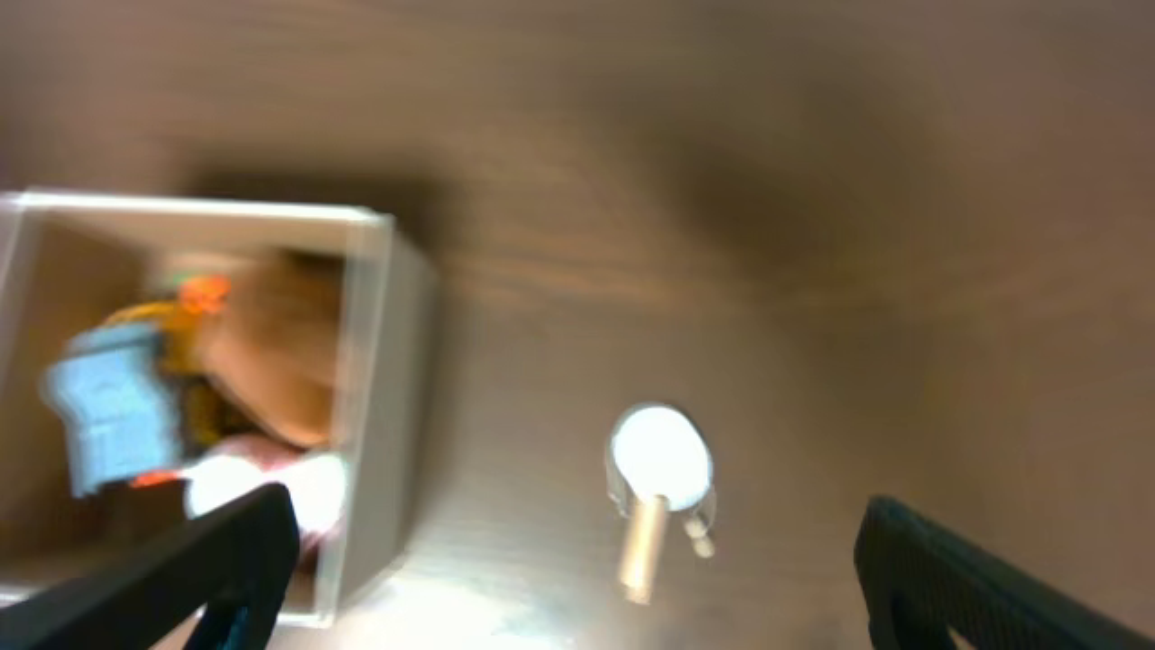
Input: in camera coordinates (x right, y forward, z up), what is the position of the brown toy? use centimeters.
Output: (-14.5, 27.6, -1.0)
